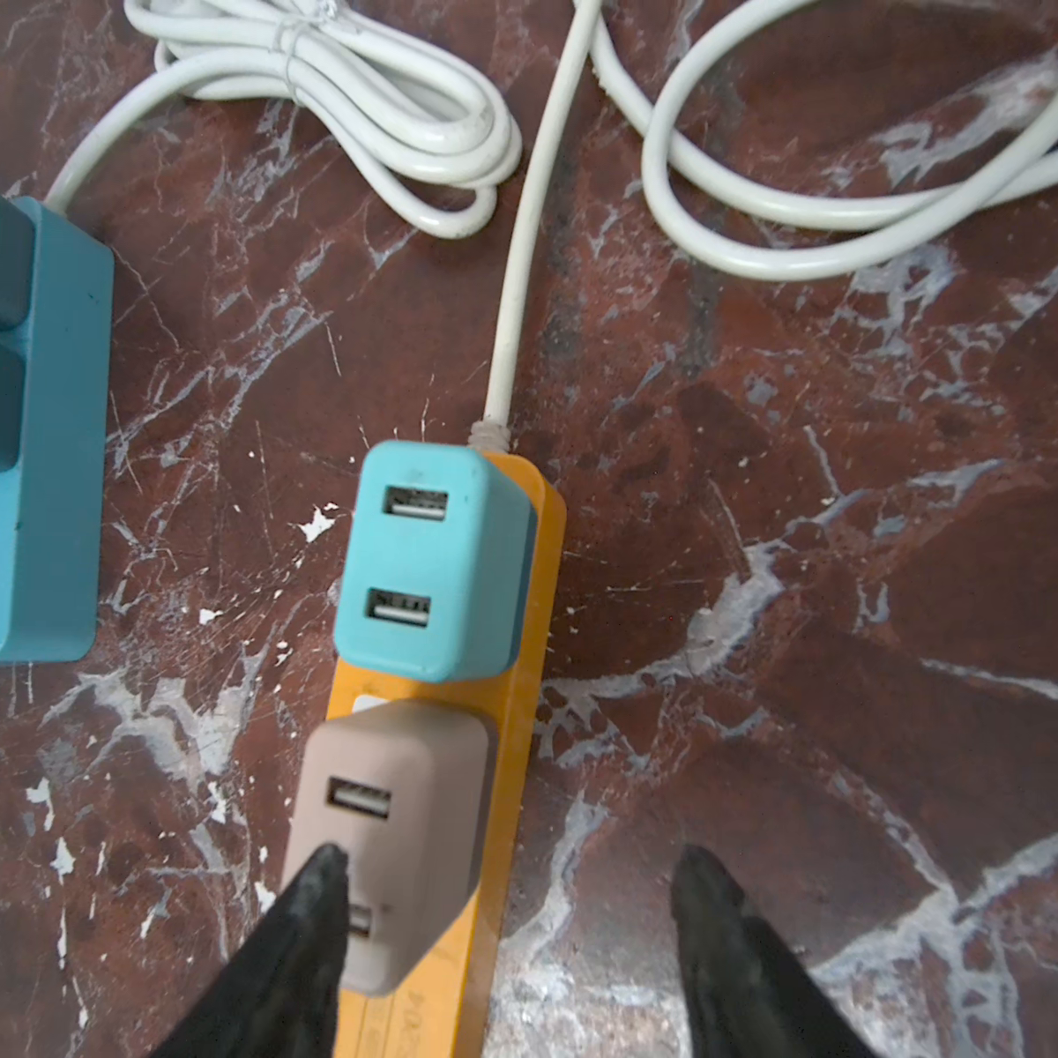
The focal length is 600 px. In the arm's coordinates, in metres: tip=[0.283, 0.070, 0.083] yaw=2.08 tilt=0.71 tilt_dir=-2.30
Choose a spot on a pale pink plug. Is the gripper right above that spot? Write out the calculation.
Pale pink plug: pixel (393, 763)
Spot straight below the gripper: (581, 783)
Gap right in the image ≈ -0.021 m
Gap up in the image ≈ 0.014 m
Image right, in the arm's axes = (cos(yaw), sin(yaw)) = (cos(2.08), sin(2.08)) = (-0.487, 0.873)
Image up, in the arm's axes = (-sin(yaw), cos(yaw)) = (-0.873, -0.487)
Move = gap right · image right + gap up · image up = -0.021 · (-0.487, 0.873) + 0.014 · (-0.873, -0.487) = (-0.002, -0.025) m
Goal = tip + move = (0.283, 0.070) + (-0.002, -0.025) = (0.281, 0.045) m
Length of the move = √((-0.002)² + (-0.025)²) = 0.025 m
Lined up (within 0.02 m)? 0.025 ≥ 0.02, so no
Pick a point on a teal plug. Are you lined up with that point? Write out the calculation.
Teal plug: pixel (419, 557)
Spot straight below the gripper: (581, 783)
Gap right in the image ≈ -0.017 m
Gap up in the image ≈ 0.048 m
Image right, in the arm's axes = (cos(yaw), sin(yaw)) = (cos(2.08), sin(2.08)) = (-0.487, 0.873)
Image up, in the arm's axes = (-sin(yaw), cos(yaw)) = (-0.873, -0.487)
Move = gap right · image right + gap up · image up = -0.017 · (-0.487, 0.873) + 0.048 · (-0.873, -0.487) = (-0.034, -0.038) m
Goal = tip + move = (0.283, 0.070) + (-0.034, -0.038) = (0.249, 0.032) m
Length of the move = √((-0.034)² + (-0.038)²) = 0.051 m
Lined up (within 0.02 m)? 0.051 ≥ 0.02, so no
